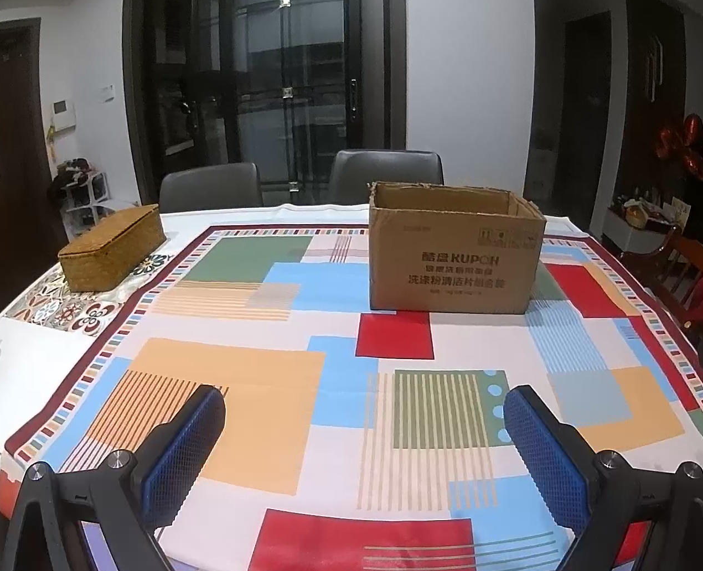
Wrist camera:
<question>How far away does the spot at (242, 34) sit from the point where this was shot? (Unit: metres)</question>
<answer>1.336 metres</answer>
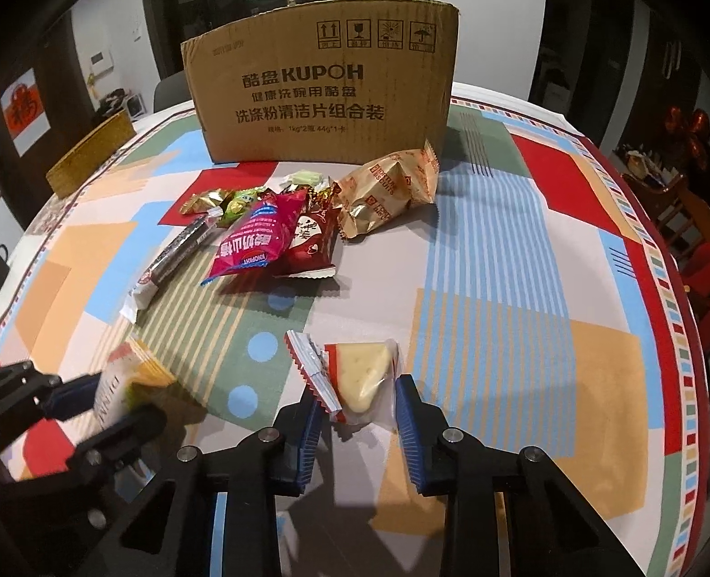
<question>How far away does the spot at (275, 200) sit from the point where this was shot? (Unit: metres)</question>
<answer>0.159 metres</answer>
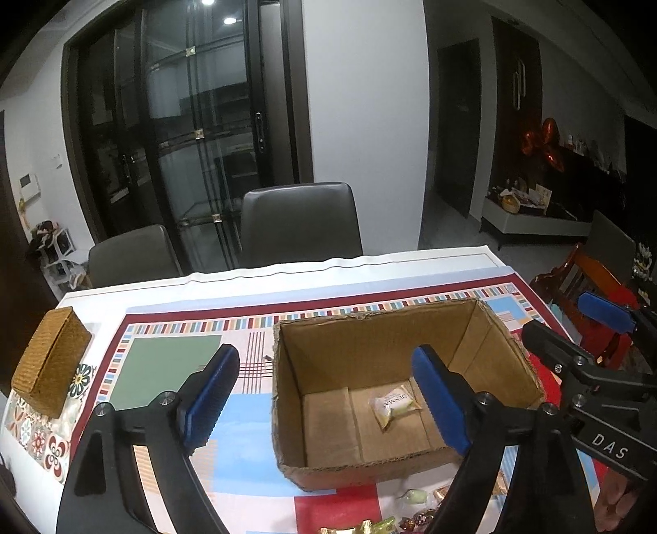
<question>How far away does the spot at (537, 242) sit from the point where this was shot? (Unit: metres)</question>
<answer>1.955 metres</answer>
